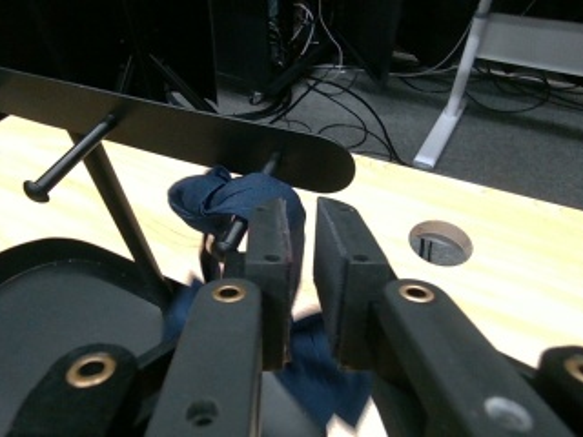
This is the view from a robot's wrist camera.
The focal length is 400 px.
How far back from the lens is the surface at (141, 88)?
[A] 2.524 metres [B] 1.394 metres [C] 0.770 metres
B
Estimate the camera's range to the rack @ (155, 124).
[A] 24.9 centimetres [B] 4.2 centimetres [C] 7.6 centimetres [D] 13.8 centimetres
D
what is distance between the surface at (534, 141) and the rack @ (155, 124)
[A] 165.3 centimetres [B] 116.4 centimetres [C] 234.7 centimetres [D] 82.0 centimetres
A
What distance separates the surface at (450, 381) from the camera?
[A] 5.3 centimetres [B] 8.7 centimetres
A
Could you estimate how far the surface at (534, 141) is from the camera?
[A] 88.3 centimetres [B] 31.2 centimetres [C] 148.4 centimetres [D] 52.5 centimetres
C
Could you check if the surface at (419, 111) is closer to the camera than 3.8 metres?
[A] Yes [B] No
A
